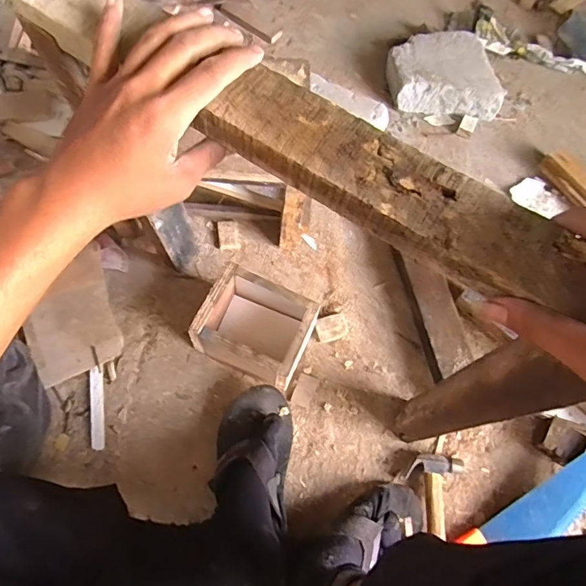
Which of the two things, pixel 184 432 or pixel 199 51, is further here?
pixel 184 432

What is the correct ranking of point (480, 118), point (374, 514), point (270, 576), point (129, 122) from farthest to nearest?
1. point (480, 118)
2. point (374, 514)
3. point (270, 576)
4. point (129, 122)

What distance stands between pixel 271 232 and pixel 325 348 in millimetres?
240

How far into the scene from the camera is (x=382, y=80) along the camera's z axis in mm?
1011

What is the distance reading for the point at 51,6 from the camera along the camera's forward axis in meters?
0.336

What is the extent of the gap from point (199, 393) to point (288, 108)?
54.1cm

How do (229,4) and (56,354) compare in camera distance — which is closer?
(56,354)

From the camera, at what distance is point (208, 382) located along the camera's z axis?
753 mm

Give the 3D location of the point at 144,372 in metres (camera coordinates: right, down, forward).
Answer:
(-0.239, 0.128, 0.756)

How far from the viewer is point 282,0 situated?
1.085 metres

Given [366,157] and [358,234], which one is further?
[358,234]

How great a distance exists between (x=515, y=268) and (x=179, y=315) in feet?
2.028

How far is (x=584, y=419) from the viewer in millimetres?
737

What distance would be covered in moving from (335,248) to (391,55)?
1.471 feet

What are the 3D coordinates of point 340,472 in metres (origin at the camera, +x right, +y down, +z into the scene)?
(0.072, 0.271, 0.709)

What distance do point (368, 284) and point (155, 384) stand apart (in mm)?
395

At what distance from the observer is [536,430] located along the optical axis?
72.6cm

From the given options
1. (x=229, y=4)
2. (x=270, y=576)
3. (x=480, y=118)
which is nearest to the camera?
(x=270, y=576)

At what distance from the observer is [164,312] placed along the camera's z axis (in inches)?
31.33

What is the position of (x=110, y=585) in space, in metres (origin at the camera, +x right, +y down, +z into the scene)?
(-0.204, 0.327, 0.526)

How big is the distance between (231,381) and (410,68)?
711 mm

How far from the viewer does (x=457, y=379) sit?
51.7cm

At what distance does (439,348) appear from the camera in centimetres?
76.1
